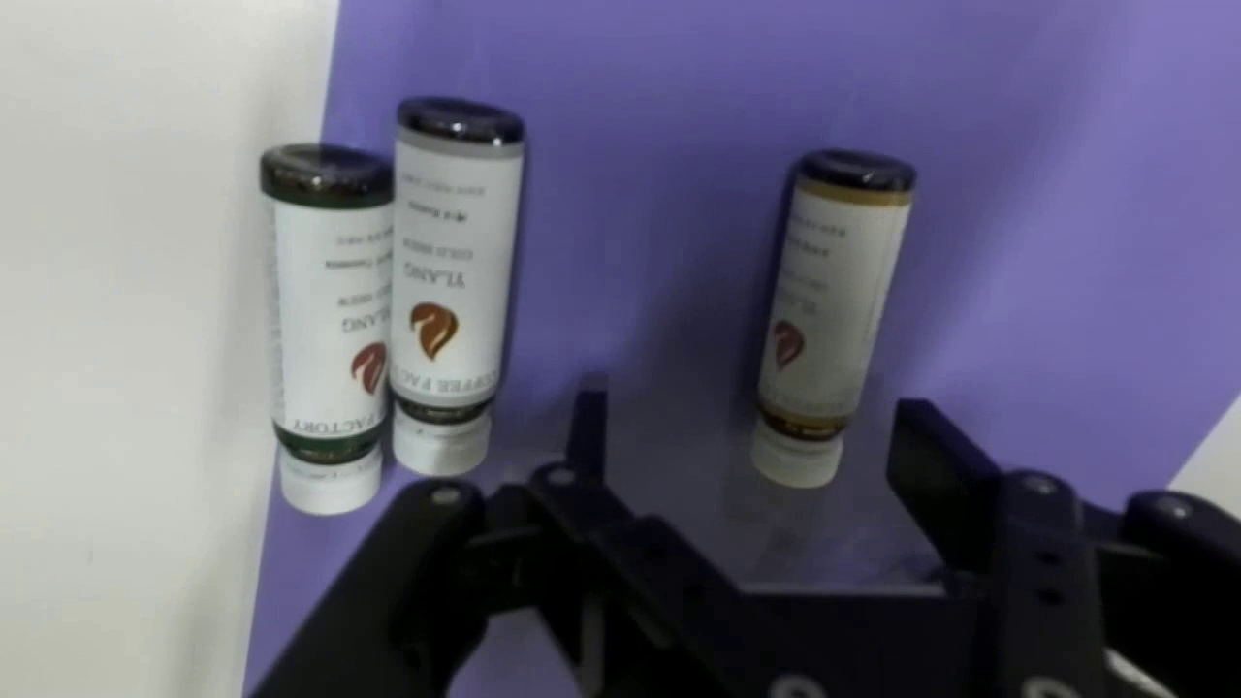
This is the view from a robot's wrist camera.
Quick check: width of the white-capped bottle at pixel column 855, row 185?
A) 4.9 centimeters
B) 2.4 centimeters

B

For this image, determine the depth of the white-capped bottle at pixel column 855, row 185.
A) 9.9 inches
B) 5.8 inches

B

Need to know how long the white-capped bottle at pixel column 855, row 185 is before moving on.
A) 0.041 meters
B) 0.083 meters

B

